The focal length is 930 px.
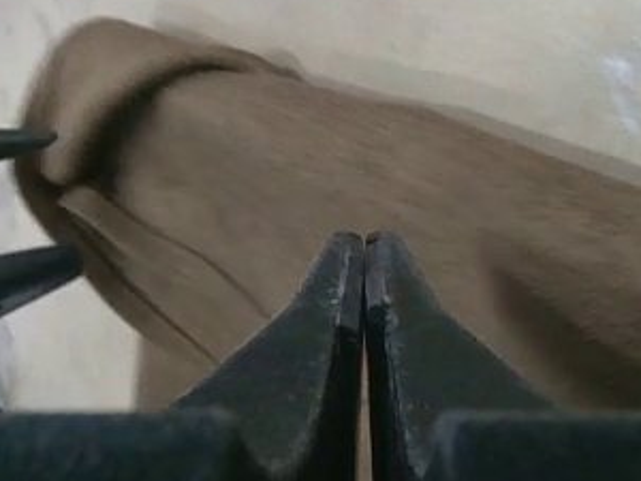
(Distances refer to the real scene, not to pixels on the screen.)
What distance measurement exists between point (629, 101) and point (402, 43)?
0.207ft

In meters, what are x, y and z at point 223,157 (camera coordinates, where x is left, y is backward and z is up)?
(0.026, -0.250, 0.023)

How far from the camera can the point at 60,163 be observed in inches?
12.33

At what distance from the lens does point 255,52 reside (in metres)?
0.257

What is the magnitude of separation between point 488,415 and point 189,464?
0.036 feet

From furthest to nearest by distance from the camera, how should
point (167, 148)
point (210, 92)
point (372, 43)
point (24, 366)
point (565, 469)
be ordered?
1. point (24, 366)
2. point (167, 148)
3. point (210, 92)
4. point (372, 43)
5. point (565, 469)

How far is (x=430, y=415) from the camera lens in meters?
0.078

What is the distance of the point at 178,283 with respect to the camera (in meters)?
0.295

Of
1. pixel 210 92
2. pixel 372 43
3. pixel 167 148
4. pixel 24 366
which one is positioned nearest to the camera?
pixel 372 43

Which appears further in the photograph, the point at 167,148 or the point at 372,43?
the point at 167,148

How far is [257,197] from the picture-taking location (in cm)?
24.1

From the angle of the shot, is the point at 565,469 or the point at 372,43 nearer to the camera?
the point at 565,469

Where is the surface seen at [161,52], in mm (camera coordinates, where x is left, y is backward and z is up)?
(46, -268, 55)

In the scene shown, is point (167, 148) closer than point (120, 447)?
No

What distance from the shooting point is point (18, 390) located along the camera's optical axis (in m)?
0.551

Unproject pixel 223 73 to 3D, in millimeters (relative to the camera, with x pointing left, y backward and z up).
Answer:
(26, -252, 46)

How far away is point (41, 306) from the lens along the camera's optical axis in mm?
487

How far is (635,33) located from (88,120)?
7.63 inches

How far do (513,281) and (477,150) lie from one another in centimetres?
2.6

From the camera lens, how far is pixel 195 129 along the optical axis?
0.257 m

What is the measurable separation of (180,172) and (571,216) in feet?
0.491

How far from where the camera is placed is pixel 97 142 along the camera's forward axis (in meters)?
0.305

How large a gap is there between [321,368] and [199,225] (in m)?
0.189
